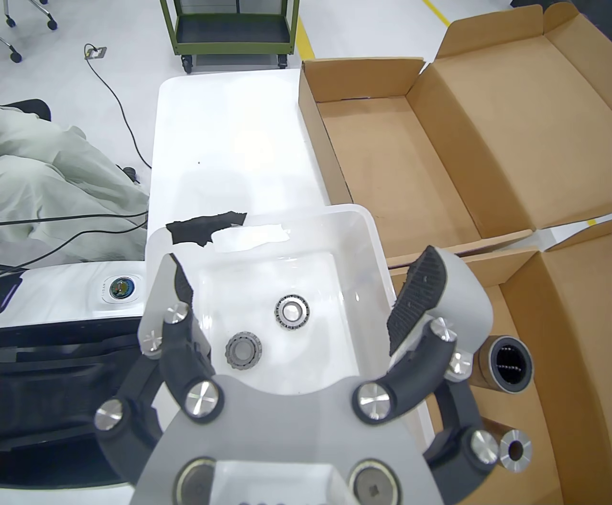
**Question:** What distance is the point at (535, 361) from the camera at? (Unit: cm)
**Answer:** ~24.3 cm

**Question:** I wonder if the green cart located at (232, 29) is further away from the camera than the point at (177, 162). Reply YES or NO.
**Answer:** YES

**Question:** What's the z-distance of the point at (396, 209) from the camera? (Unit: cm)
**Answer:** ~31.8 cm

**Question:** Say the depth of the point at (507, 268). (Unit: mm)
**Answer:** ~252 mm

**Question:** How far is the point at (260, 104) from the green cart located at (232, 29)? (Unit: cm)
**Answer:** ~131.2 cm

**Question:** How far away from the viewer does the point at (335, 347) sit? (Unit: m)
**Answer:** ~0.253 m

